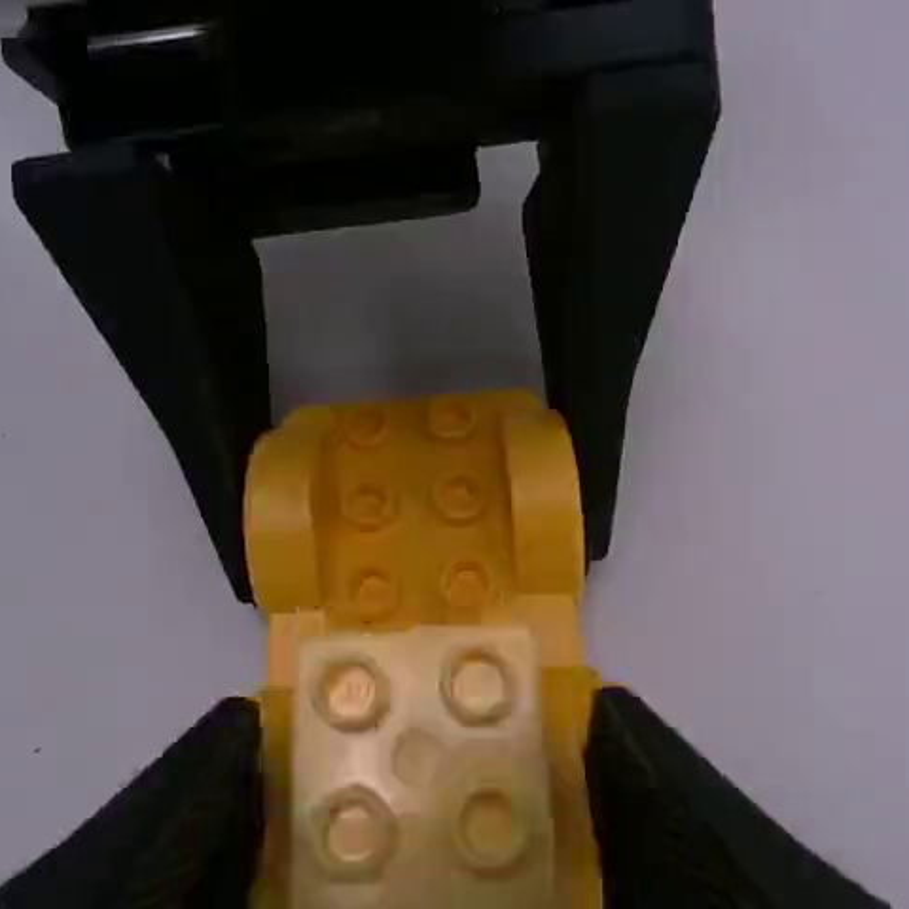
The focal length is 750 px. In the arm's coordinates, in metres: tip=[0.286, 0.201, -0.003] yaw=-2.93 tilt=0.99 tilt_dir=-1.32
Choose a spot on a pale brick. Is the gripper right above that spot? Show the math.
Pale brick: at (417, 760)
Going straight down, the gripper lands at: (429, 738)
Offset right in the picture ≈ -0.002 m
Offset up in the picture ≈ -0.003 m
Picture right, in the arm's axes = (cos(yaw), sin(yaw)) = (cos(-2.93), sin(-2.93)) = (-0.978, -0.210)
Picture up, in the arm's axes = (-sin(yaw), cos(yaw)) = (0.210, -0.978)
Move = offset right × picture right + offset up × picture up = -0.002 × (-0.978, -0.210) + (-0.003) × (0.210, -0.978) = (0.001, 0.003) m
New position = tip + move = (0.286, 0.201) + (0.001, 0.003) = (0.287, 0.204) m
Distance to move = √(0.001² + 0.003²) = 0.003 m
Lined up (within 0.02 m)? 0.003 < 0.02, so yes
